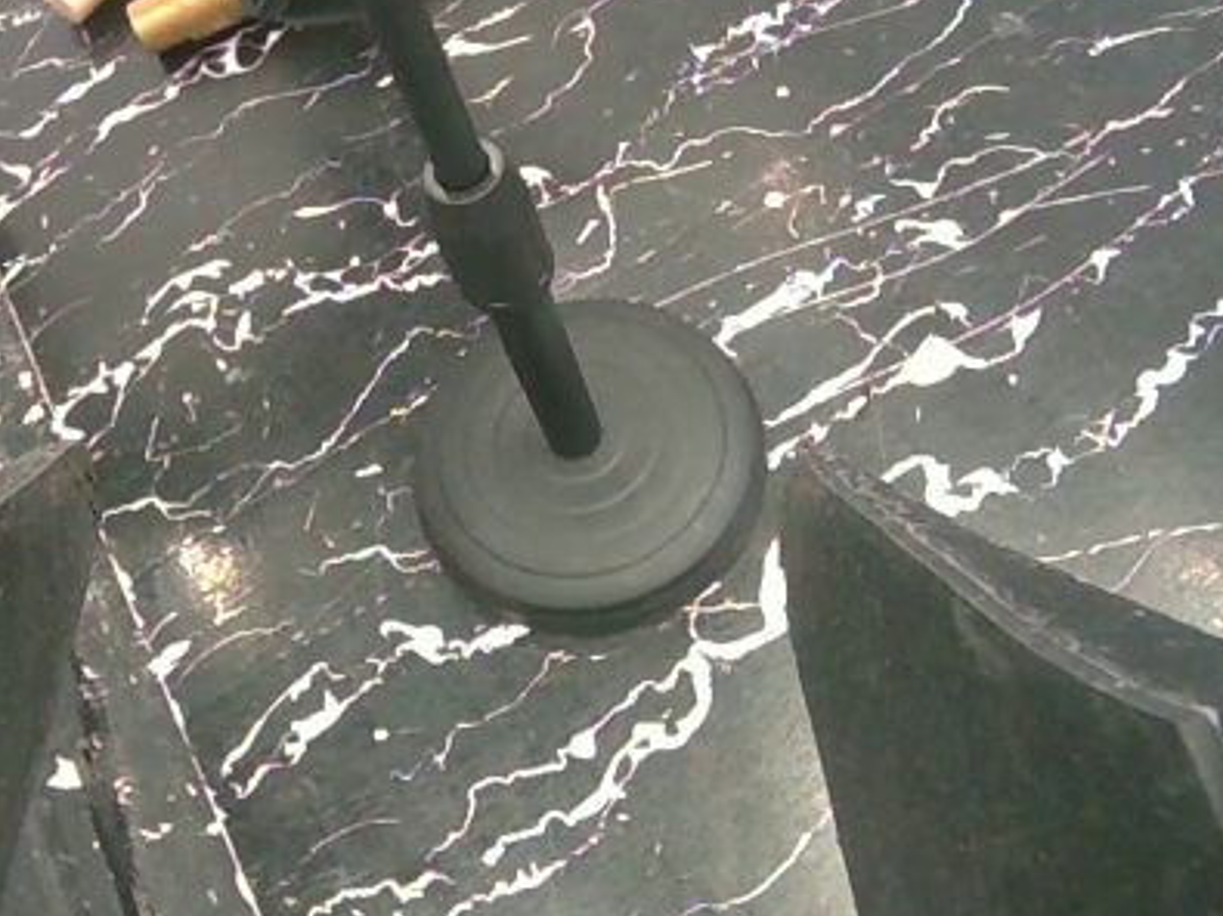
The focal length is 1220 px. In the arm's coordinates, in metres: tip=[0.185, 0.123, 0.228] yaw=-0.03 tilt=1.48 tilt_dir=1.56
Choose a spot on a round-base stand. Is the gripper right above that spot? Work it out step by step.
Round-base stand: pixel (487, 242)
Spot straight below the gripper: (646, 846)
Gap right in the image ≈ -0.009 m
Gap up in the image ≈ 0.098 m
Image right, in the arm's axes = (cos(yaw), sin(yaw)) = (cos(-0.03), sin(-0.03)) = (1.000, -0.030)
Image up, in the arm's axes = (-sin(yaw), cos(yaw)) = (0.030, 1.000)
Move = gap right × image right + gap up × image up = -0.009 × (1.000, -0.030) + 0.098 × (0.030, 1.000) = (-0.006, 0.098) m
Target = tip + move = (0.185, 0.123) + (-0.006, 0.098) = (0.179, 0.221) m
Length of the move = √((-0.006)² + 0.098²) = 0.098 m
Lined up (within 0.02 m)? 0.098 ≥ 0.02, so no
